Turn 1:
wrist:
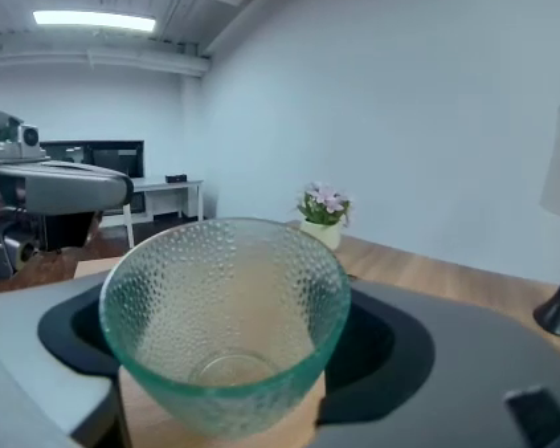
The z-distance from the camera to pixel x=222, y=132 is 2.1 m.
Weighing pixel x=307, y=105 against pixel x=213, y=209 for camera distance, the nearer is pixel x=307, y=105.
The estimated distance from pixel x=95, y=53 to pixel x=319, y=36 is 2.4 m.
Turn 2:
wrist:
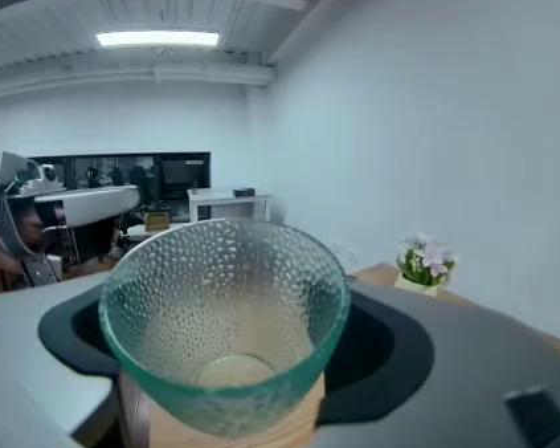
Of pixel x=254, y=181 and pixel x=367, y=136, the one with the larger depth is pixel x=254, y=181.
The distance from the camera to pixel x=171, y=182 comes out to 3.0 m.
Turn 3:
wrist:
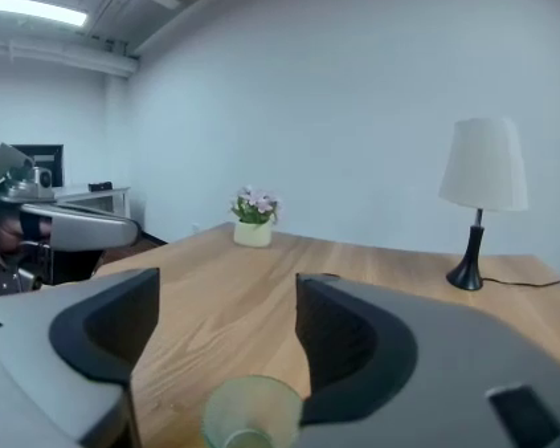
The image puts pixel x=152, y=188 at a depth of 2.0 m.
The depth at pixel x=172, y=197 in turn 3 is 1.8 m.
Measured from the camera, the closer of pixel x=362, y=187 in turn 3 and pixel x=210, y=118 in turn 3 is pixel x=362, y=187 in turn 3.
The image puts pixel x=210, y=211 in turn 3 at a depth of 1.7 m.
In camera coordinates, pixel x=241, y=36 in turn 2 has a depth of 1.9 m.
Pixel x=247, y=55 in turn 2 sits 2.4 m from the camera.
